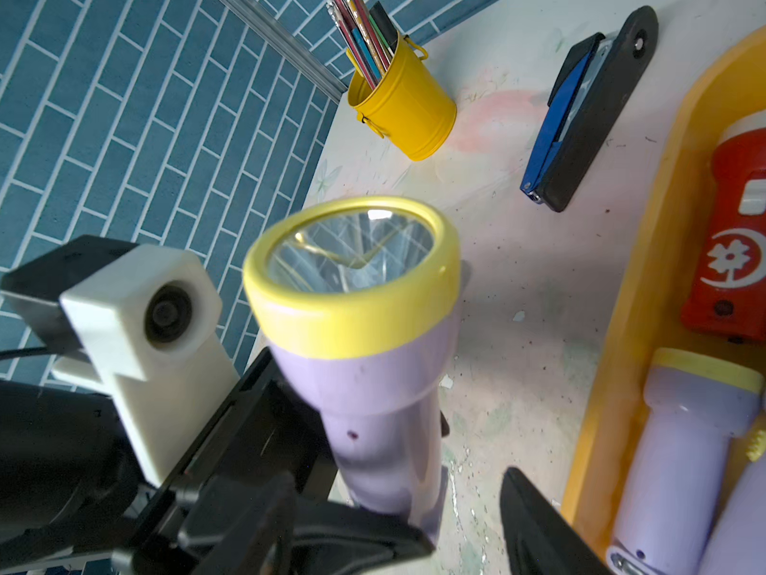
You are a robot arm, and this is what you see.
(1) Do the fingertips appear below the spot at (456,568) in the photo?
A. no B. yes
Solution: A.
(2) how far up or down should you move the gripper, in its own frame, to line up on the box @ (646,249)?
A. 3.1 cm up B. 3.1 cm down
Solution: A.
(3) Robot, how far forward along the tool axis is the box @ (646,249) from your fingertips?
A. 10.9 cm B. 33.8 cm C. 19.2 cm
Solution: A.
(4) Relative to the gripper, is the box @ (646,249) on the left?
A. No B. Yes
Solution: A.
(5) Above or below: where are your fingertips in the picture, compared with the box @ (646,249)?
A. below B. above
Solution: A.
